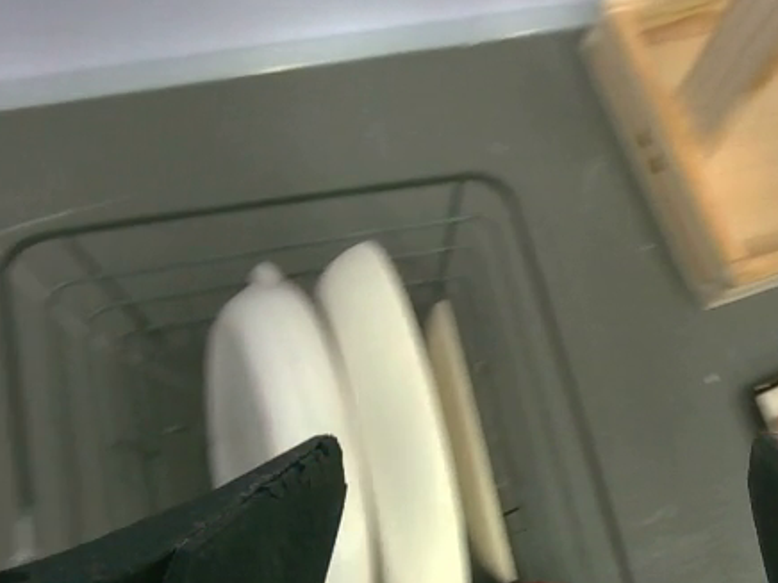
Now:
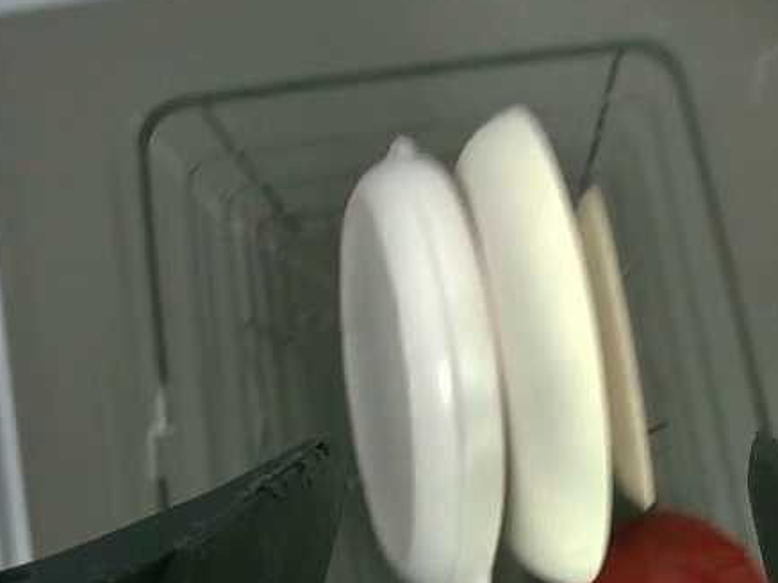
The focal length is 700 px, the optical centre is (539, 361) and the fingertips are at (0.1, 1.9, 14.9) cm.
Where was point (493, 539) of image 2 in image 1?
out of view
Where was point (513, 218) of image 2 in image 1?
[368, 341]
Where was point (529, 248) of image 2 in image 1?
[385, 366]
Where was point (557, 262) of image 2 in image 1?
[408, 380]
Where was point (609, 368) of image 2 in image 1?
[462, 462]
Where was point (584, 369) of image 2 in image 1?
[437, 471]
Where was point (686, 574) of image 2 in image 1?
out of view
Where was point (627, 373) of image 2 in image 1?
[480, 466]
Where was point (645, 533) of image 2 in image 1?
out of view
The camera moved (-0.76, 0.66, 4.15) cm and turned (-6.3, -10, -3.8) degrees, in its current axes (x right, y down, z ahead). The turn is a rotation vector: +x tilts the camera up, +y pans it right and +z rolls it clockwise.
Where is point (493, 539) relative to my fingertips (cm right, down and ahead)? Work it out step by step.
Match in image 1: out of view, so can't triangulate
Depth by eye ≈ 24.6 cm
Right of the camera = (x - centre x) × depth / focal length = (493 - 539) × 24.6 / 700 = -1.6 cm
Down from the camera = (y - centre y) × depth / focal length = (539 - 361) × 24.6 / 700 = 6.3 cm
Offset = (right, down, depth) - fingertips = (-1.6, 6.3, 24.6) - (0.1, 1.9, 14.9) = (-1.7, 4.4, 9.7) cm
Would the fingertips close on that exact spot? no
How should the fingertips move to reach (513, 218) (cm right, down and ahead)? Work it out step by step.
Match in image 1: (368, 341)
Lens distortion: small
Without the rotation = (368, 341) rotated by (6.3, 10, 3.8) degrees = (497, 258)
Disparity in y = 258 - 218 = 40 px
Pixels from centre = 258 - 361 = -103 px
Depth = (focal length × move down - pixels from centre × move ahead) / disparity = (700 × 0.66 - (-103) × 4.15) / 40 = (462 - (-427.45)) / 40 = 889.45 / 40 = 22.2 cm
Right of the camera = (x - centre x) × depth / focal length = (513 - 539) × 22.2 / 700 = -0.8 cm
Down from the camera = (y - centre y) × depth / focal length = (218 - 361) × 22.2 / 700 = -4.5 cm
Offset = (right, down, depth) - fingertips = (-0.8, -4.5, 22.2) - (0.1, 1.9, 14.9) = (-0.9, -6.4, 7.3) cm
Would the fingertips close on that exact spot? no
